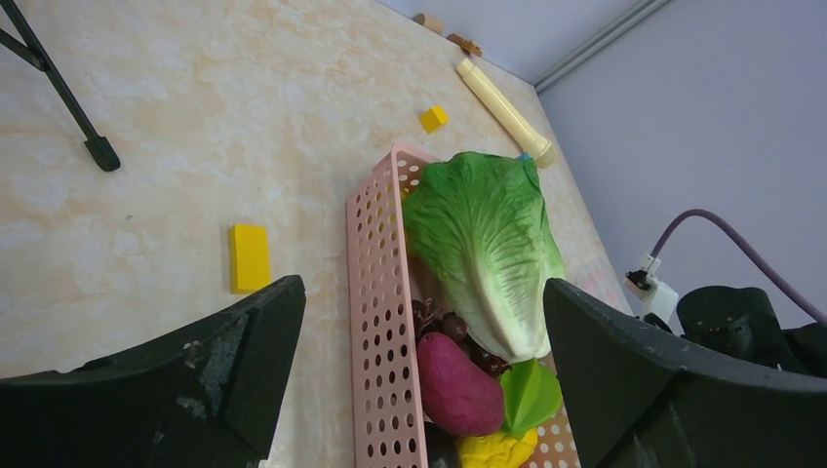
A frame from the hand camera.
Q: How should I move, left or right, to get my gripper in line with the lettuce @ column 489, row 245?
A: right
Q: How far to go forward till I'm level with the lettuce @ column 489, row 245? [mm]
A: about 122 millimeters
